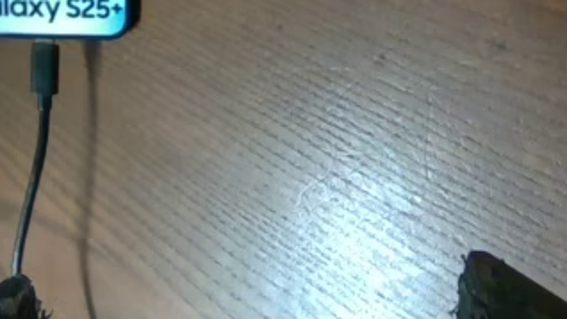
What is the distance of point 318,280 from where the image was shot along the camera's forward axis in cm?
23.3

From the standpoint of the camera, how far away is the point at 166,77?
0.803 feet

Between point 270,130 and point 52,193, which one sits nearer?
point 270,130

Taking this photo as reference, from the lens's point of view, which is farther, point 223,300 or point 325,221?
point 223,300

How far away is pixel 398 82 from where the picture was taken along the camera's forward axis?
0.202 m

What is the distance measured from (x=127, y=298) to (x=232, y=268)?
0.066 meters

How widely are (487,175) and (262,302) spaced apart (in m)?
0.105

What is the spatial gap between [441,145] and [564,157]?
0.119 feet

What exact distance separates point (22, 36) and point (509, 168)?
0.674 feet

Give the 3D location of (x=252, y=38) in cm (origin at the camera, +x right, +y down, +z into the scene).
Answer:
(-1.2, -4.7, 22.3)

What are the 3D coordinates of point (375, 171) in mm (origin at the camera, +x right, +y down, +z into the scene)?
(32, 4, 213)

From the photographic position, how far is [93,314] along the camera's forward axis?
29.5cm

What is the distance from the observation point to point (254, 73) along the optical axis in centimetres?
22.6

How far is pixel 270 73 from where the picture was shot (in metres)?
0.223

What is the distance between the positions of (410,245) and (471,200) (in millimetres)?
27

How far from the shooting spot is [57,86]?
0.900ft

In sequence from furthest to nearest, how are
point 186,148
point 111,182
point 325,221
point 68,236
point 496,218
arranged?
point 68,236 → point 111,182 → point 186,148 → point 325,221 → point 496,218

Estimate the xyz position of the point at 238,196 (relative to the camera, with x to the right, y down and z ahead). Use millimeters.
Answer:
(-19, 15, 241)

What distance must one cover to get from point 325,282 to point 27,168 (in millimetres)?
169

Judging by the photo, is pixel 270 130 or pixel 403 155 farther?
pixel 270 130

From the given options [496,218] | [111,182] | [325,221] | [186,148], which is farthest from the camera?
[111,182]

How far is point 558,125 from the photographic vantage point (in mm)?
184

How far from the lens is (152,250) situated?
26.9 centimetres
